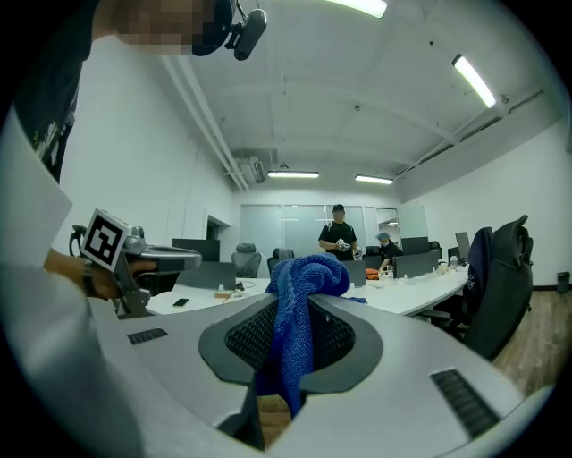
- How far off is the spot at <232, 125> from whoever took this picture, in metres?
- 2.129 metres.
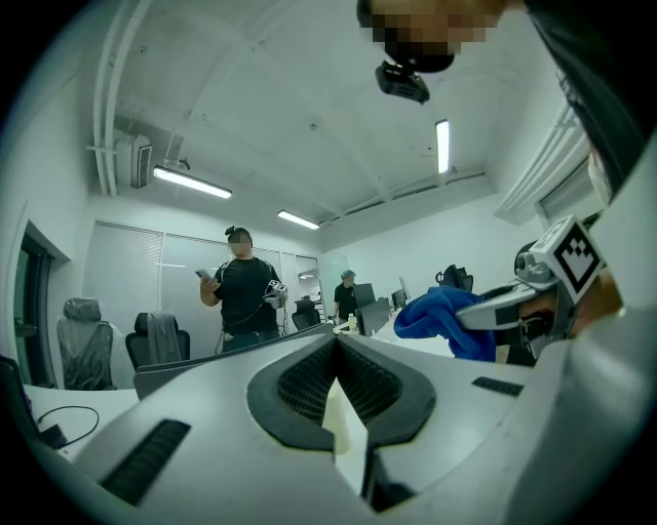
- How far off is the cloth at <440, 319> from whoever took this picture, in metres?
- 0.158 metres.
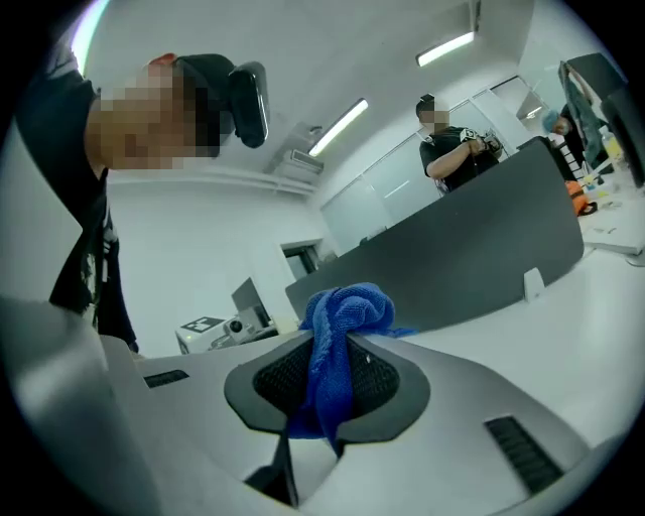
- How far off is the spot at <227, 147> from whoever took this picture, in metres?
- 1.813 metres.
